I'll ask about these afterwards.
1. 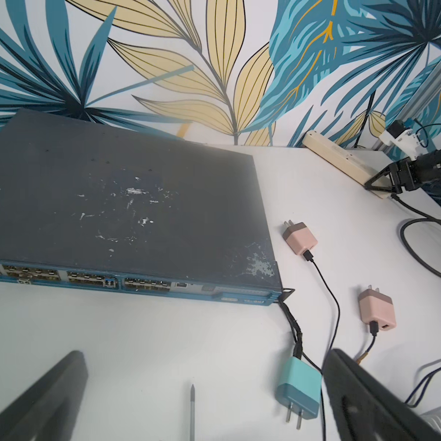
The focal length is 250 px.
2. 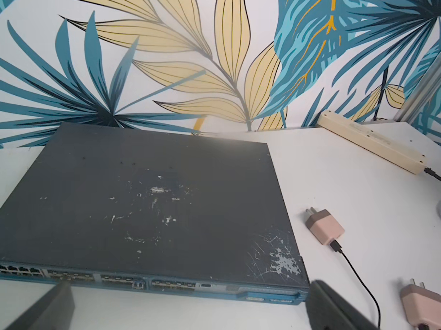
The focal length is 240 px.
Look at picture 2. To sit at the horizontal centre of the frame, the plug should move left.
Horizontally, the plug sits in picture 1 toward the right.
